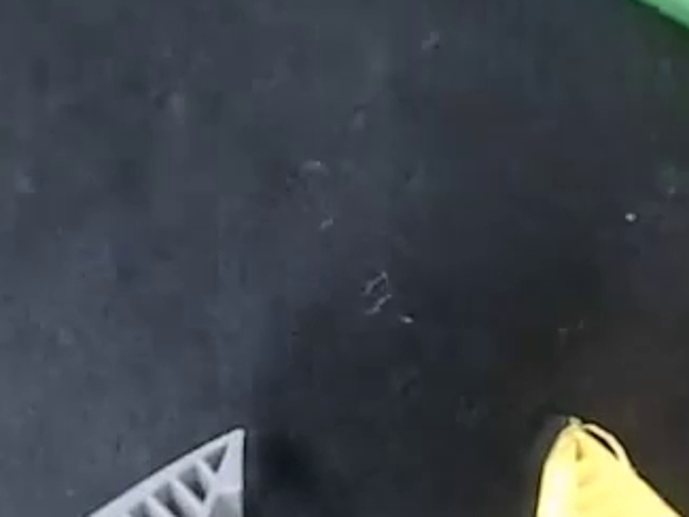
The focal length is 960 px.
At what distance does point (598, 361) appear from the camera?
0.128 m

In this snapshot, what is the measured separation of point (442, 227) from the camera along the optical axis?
4.99 inches

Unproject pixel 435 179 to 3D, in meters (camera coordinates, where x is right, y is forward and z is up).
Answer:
(0.012, 0.126, 0.010)

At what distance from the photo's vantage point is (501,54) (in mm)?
122

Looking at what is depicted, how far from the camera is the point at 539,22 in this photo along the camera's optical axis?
121mm

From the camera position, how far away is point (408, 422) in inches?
5.19

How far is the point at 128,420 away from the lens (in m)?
0.136

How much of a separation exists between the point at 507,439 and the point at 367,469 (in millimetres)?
20

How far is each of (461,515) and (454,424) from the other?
13mm

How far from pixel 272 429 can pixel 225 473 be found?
0.025 m

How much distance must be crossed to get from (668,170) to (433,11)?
35 mm

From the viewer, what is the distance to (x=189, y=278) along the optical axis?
131 mm

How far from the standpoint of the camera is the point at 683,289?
125mm

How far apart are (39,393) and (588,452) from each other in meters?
0.076

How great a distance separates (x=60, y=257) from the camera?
0.435 ft

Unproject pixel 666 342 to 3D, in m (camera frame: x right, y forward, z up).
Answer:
(0.041, 0.126, -0.011)

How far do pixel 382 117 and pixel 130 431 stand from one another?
2.24 inches

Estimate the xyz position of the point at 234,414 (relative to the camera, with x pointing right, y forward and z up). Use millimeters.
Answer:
(-16, 134, -22)
